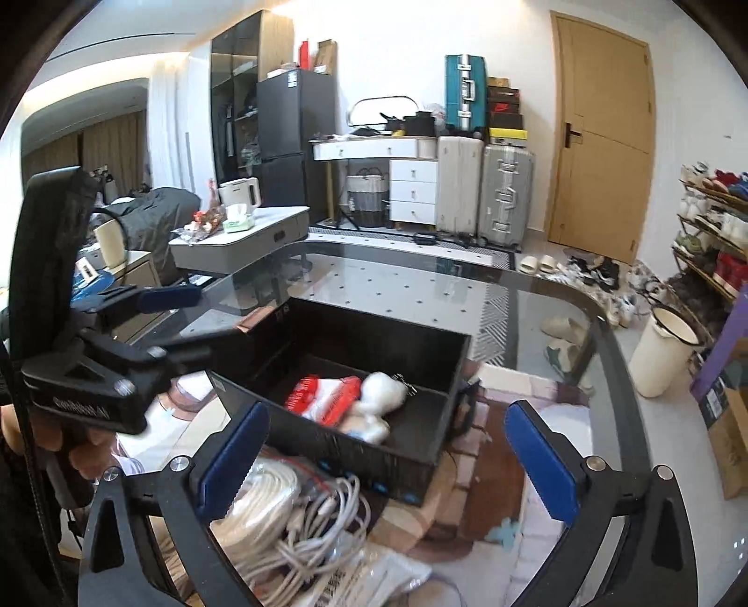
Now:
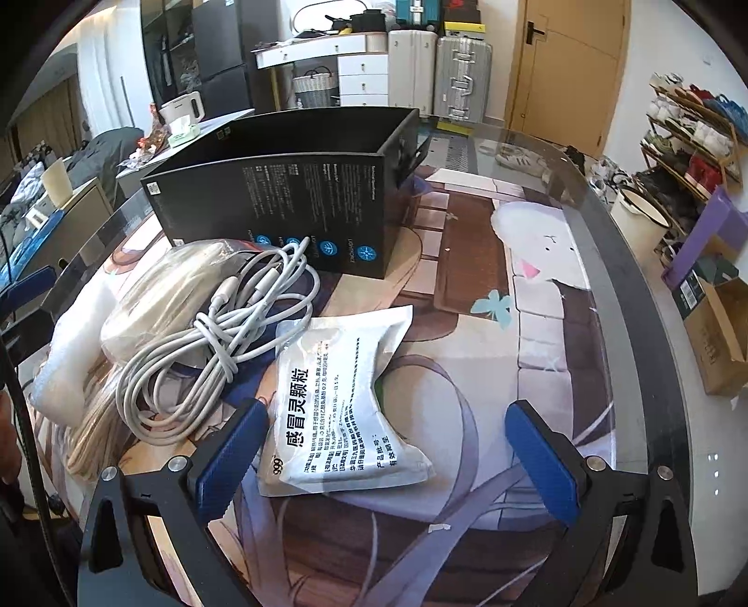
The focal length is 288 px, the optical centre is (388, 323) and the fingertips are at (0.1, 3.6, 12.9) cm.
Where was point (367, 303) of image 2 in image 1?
[405, 533]
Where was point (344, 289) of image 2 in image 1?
[388, 517]
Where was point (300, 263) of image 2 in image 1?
[357, 506]
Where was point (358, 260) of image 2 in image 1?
[403, 499]
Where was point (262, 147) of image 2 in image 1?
[320, 335]
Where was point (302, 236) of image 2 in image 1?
[358, 476]
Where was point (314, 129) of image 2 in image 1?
[374, 342]
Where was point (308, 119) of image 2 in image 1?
[369, 329]
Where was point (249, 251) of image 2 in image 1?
[314, 486]
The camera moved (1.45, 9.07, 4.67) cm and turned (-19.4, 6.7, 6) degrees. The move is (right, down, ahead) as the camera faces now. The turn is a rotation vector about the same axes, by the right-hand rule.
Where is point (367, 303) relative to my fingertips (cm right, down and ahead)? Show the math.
Same point in image 1: (405, 533)
Lens distortion: too large to triangulate
Estimated depth: about 15.2 cm
Right of the camera = (x - centre x) * depth / focal length = (367 - 388) * 15.2 / 288 = -1.1 cm
Down from the camera = (y - centre y) * depth / focal length = (303 - 323) * 15.2 / 288 = -1.1 cm
From the fingertips = (right, down, depth) - fingertips = (-1.1, -1.1, 15.2) - (0.1, 3.6, 12.9) = (-1.2, -4.7, 2.3) cm
Between the fingers? no
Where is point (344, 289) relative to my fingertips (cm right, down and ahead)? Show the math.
Same point in image 1: (388, 517)
Lens distortion: too large to triangulate
Estimated depth: about 15.8 cm
Right of the camera = (x - centre x) * depth / focal length = (344 - 388) * 15.8 / 288 = -2.4 cm
Down from the camera = (y - centre y) * depth / focal length = (289 - 323) * 15.8 / 288 = -1.9 cm
From the fingertips = (right, down, depth) - fingertips = (-2.4, -1.9, 15.8) - (0.1, 3.6, 12.9) = (-2.5, -5.5, 2.9) cm
Between the fingers? no
